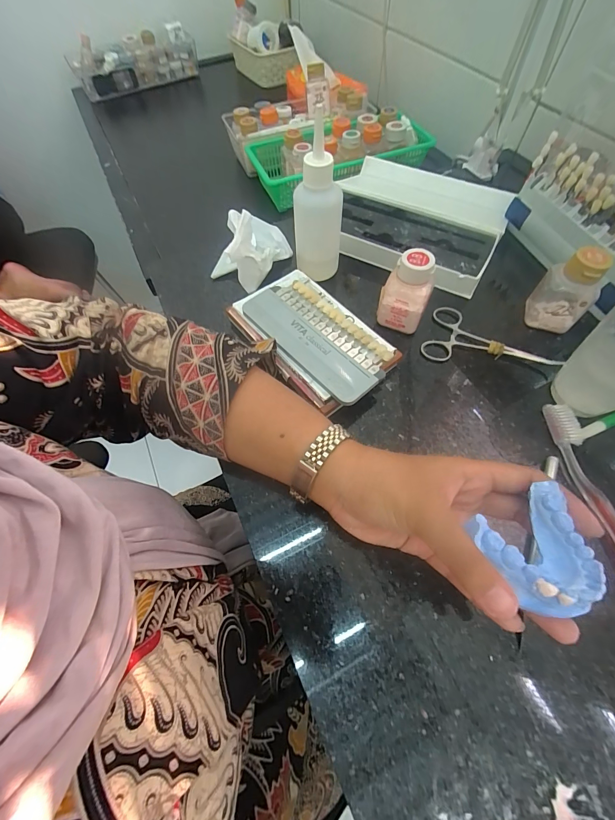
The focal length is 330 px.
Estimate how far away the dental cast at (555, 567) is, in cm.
16.5
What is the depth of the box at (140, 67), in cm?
79.4
